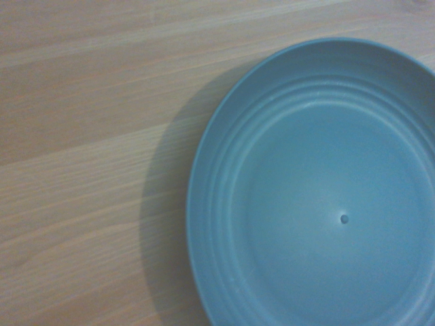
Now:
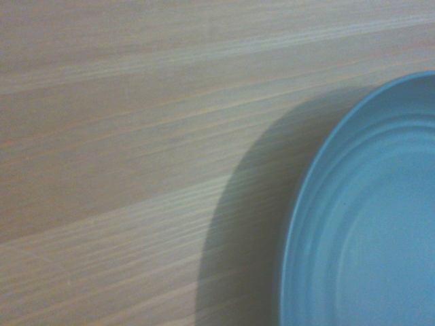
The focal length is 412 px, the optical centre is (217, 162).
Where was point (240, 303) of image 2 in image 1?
[174, 214]
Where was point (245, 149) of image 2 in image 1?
[181, 105]
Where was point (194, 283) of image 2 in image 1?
[139, 199]
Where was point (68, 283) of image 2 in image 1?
[48, 193]
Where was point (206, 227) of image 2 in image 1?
[149, 160]
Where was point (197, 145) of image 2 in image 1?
[143, 101]
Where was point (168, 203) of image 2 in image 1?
[120, 142]
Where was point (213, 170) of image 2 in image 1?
[155, 120]
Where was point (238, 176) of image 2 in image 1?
[175, 124]
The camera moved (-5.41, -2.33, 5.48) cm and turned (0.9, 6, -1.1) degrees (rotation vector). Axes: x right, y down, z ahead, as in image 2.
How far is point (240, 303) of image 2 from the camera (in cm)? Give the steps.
Match in image 1: (174, 214)
Lens distortion: small
With the camera's turn undone = (174, 214) rotated by (-0.9, -6, 1.1) degrees = (129, 220)
Shift in x = 129 - 240 = -111 px
Pixels from centre = 129 - 217 = -88 px
Depth = (focal length × move right - pixels from centre × move ahead) / shift = (412 × (-5.41) - (-88) × 5.48) / (-111) = (-2228.92 - (-482.24)) / (-111) = -1746.68 / (-111) = 15.7 cm
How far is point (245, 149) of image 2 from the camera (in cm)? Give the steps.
Match in image 1: (181, 105)
Lens distortion: small
With the camera's turn undone = (181, 105) rotated by (-0.9, -6, 1.1) degrees = (138, 110)
Shift in x = 138 - 245 = -107 px
Pixels from centre = 138 - 217 = -79 px
Depth = (focal length × move right - pixels from centre × move ahead) / shift = (412 × (-5.41) - (-79) × 5.48) / (-107) = (-2228.92 - (-432.92)) / (-107) = -1796 / (-107) = 16.8 cm
